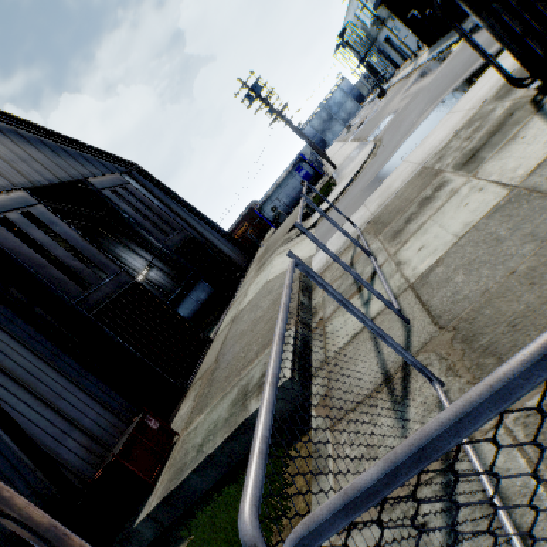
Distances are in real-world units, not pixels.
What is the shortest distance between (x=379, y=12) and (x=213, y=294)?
39686 mm

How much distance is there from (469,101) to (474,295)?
403 inches

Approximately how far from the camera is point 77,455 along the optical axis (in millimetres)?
10857

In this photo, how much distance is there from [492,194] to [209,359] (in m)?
12.1

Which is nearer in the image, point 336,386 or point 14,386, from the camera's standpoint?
point 336,386

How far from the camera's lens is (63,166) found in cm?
2418

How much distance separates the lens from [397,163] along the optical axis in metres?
17.8

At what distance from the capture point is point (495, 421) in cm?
400

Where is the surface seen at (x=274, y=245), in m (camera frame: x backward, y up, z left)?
(-28.27, 1.58, 0.06)

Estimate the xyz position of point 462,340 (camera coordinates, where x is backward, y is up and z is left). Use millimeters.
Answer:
(-5312, -794, -2135)

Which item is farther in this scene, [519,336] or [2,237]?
[2,237]

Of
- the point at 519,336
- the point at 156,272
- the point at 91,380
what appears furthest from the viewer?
the point at 156,272

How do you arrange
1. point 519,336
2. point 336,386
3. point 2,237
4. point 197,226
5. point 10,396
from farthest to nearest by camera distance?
point 197,226 → point 2,237 → point 10,396 → point 336,386 → point 519,336

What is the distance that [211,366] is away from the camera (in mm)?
15345

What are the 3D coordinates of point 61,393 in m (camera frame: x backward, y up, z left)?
(-12.08, -3.39, 5.99)

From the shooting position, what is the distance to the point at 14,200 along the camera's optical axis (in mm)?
17859

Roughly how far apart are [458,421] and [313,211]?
28241 millimetres

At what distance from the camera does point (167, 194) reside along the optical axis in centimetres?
3303

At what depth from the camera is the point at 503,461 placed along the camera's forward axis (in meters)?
3.61

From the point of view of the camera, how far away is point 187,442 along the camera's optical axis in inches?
405

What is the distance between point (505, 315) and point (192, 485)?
6502mm

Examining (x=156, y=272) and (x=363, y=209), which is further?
(x=156, y=272)

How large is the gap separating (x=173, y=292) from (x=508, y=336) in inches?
1332
